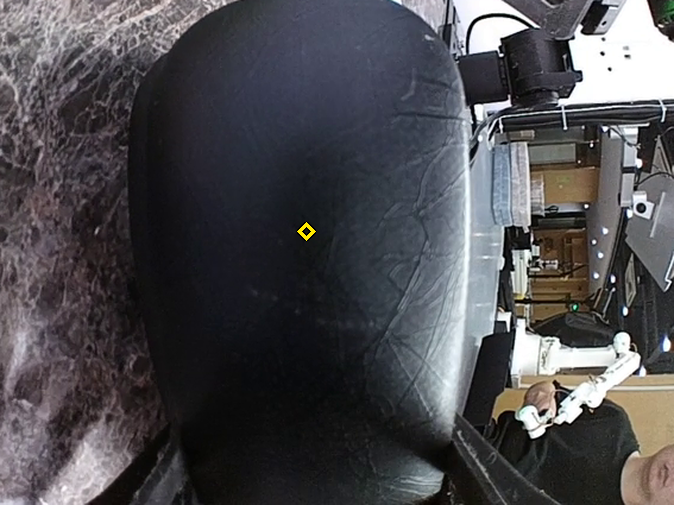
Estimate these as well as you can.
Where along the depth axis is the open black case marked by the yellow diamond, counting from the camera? That's 2.8 inches.
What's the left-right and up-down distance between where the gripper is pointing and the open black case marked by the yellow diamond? Adjust 0.1 inches left and 2.2 inches up.
